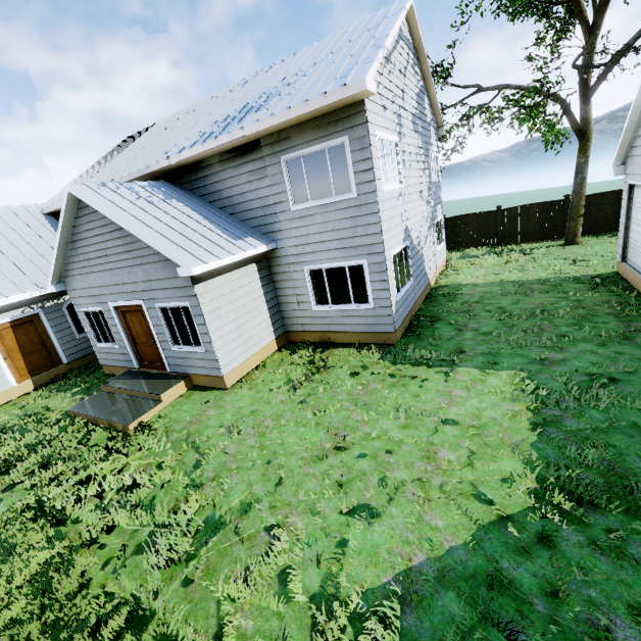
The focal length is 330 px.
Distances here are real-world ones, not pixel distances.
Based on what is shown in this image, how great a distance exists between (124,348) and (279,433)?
22.4 feet

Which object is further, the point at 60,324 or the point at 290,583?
the point at 60,324

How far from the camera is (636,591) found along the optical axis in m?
3.21

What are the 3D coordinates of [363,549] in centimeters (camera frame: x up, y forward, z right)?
(-287, 410, 54)

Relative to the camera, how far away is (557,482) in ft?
14.6

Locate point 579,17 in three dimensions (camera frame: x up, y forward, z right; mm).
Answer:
(11820, 12782, 10092)

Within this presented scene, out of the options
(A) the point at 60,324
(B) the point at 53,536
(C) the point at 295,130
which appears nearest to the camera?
(B) the point at 53,536

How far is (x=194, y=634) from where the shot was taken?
3.61 m

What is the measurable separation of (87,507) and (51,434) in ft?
11.7

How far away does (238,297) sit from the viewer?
30.0 ft

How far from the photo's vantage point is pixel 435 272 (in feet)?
48.0

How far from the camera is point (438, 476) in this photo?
16.1ft

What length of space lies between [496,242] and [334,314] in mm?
14325

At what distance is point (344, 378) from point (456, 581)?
16.2ft

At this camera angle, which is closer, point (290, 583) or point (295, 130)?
point (290, 583)

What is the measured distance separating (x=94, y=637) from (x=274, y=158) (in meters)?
9.75

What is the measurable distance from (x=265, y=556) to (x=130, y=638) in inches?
65.9

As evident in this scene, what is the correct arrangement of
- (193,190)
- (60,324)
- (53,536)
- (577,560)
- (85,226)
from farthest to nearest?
1. (60,324)
2. (193,190)
3. (85,226)
4. (53,536)
5. (577,560)

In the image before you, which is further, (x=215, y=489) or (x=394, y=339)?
(x=394, y=339)

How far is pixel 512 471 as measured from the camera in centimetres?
474

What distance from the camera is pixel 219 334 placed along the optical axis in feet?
28.0

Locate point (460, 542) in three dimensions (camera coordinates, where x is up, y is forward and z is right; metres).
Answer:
(-2.68, 3.96, 1.69)

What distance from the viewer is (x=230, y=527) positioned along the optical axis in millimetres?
4876
